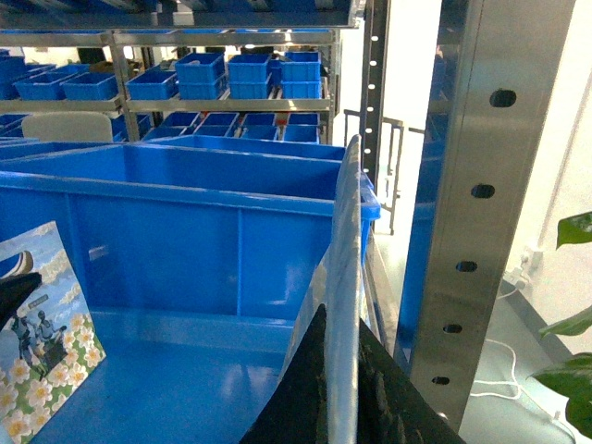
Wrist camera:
> Which is farther from the spot the photo was taken from, the point at [382, 357] or the point at [388, 314]?
The point at [388, 314]
> Work out how far the point at [454, 156] is from the camera's viewpoint. Report lengths in millimeters.
201 mm
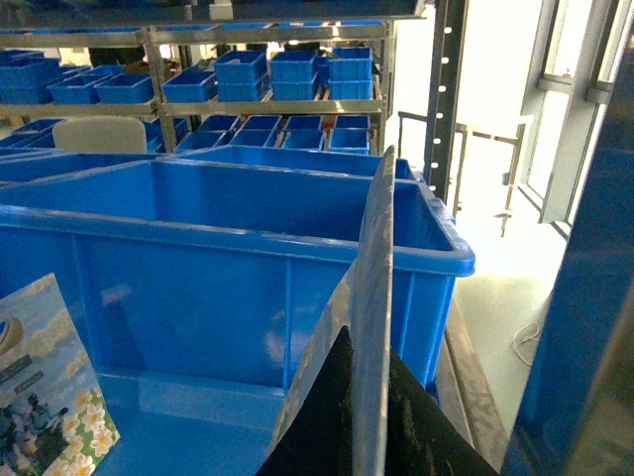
> Which is farther from the spot the photo was taken from, the point at [52, 283] or the point at [180, 306]?
The point at [180, 306]
> Work out how far the point at [432, 438] is from the camera's viewpoint. Report lengths in millimeters.
66 mm
